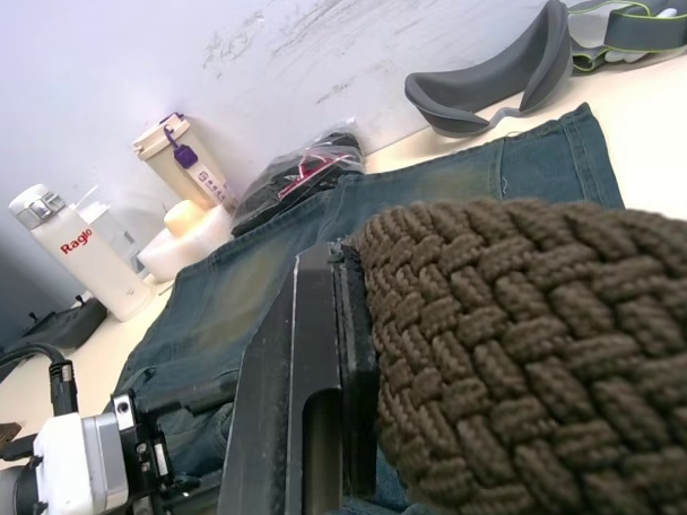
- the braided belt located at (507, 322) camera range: 6 cm.
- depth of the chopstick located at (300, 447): Not in view.
